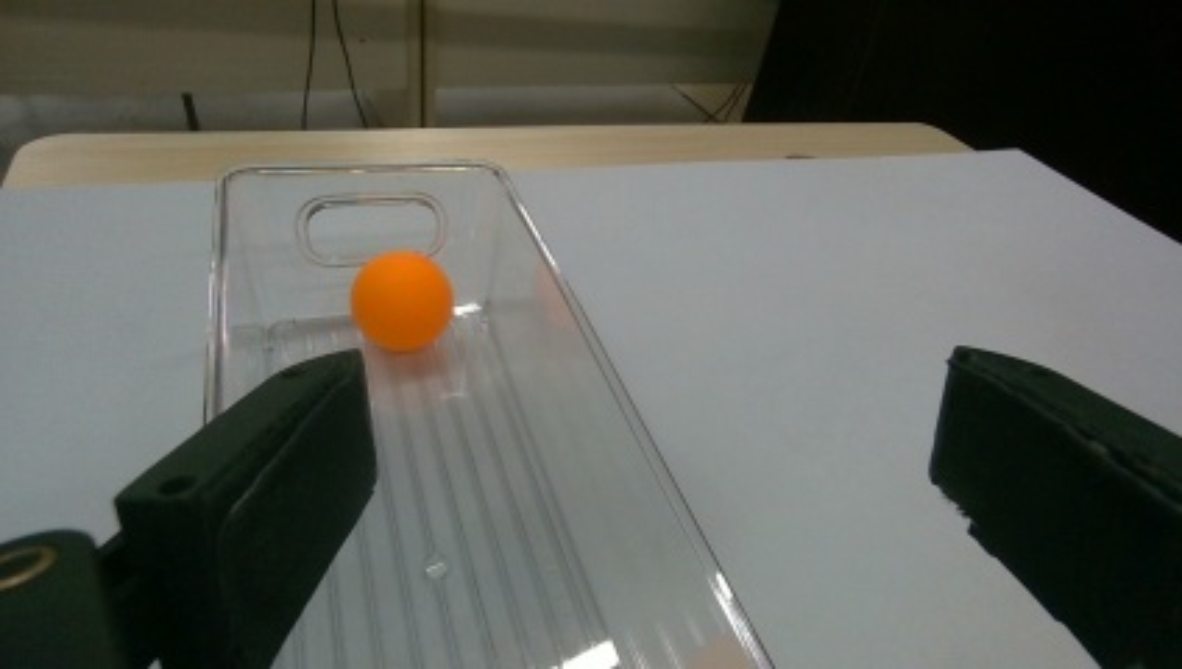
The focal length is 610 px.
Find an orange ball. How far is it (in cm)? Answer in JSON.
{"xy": [400, 299], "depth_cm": 22.9}
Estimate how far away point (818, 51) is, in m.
1.301
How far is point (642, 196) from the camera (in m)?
0.383
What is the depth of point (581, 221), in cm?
35.0
